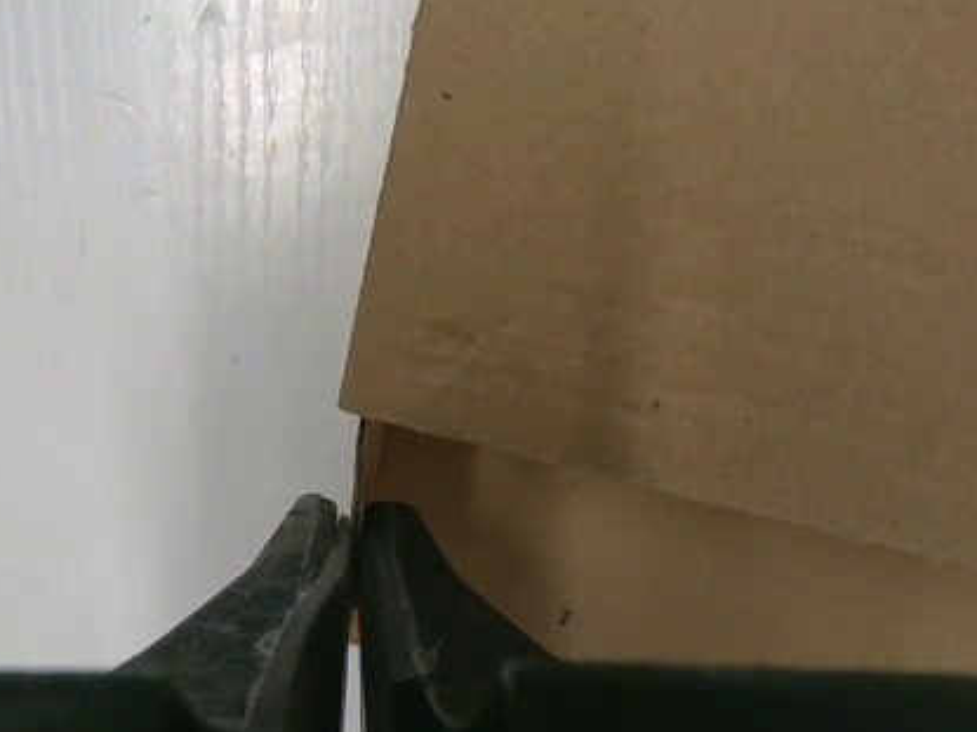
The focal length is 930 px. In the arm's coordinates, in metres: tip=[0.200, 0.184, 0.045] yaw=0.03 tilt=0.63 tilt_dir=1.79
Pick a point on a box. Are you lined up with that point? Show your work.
Box: at (740, 366)
Spot straight below the gripper: (383, 449)
Offset right in the image: about 0.050 m
Offset up in the image: about 0.032 m
Image right, in the arm's axes = (cos(yaw), sin(yaw)) = (cos(0.03), sin(0.03)) = (1.000, 0.030)
Image up, in the arm's axes = (-sin(yaw), cos(yaw)) = (-0.030, 1.000)
Move = offset right * image right + offset up * image up = 0.050 * (1.000, 0.030) + 0.032 * (-0.030, 1.000) = (0.049, 0.034) m
Goal = tip + move = (0.200, 0.184) + (0.049, 0.034) = (0.249, 0.218) m
Distance to move = sqrt(0.049^2 + 0.034^2) = 0.060 m
Lined up (within 0.02 m)? 0.060 >= 0.02, so no
